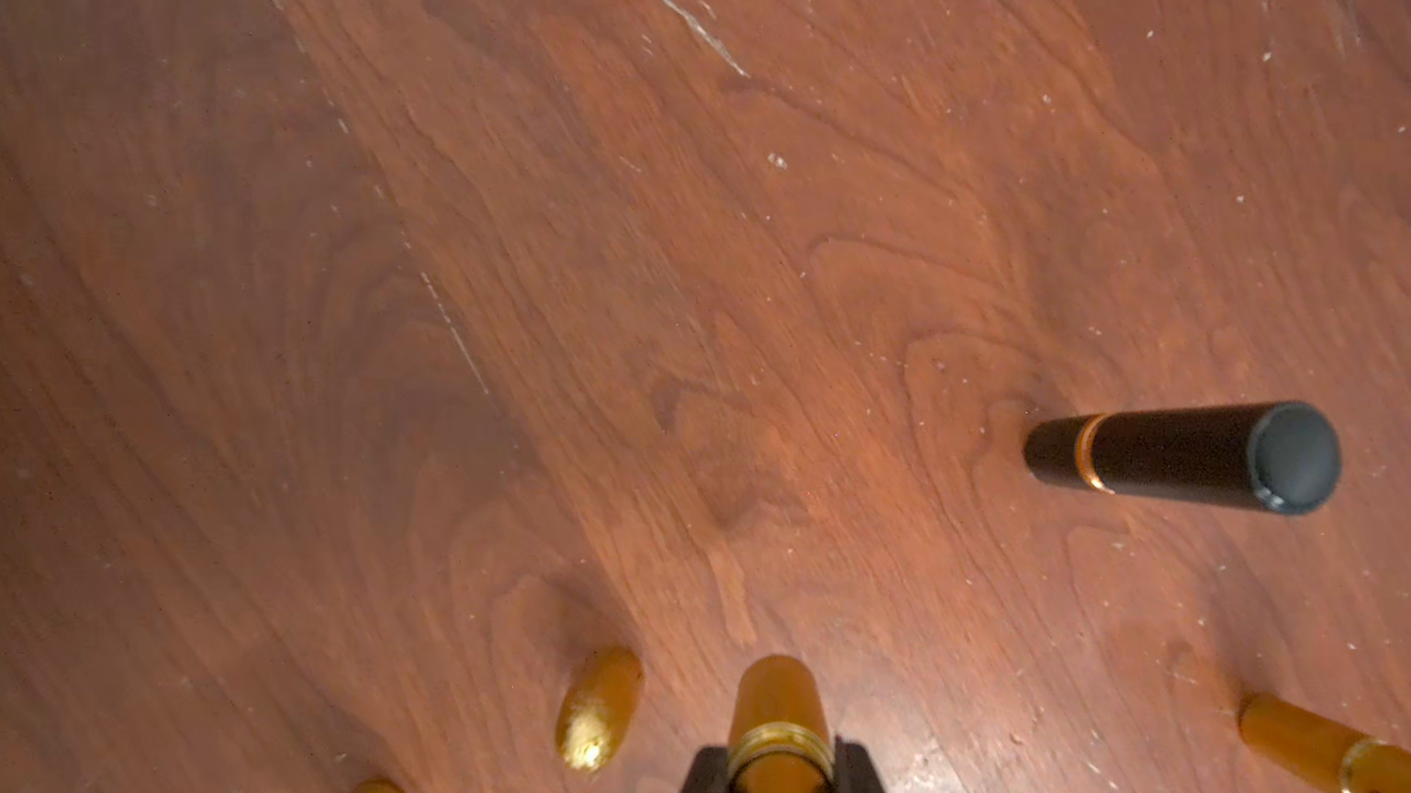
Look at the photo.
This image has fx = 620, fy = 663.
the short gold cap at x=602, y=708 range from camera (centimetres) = 14.6
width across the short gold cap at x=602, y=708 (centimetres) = 1.6
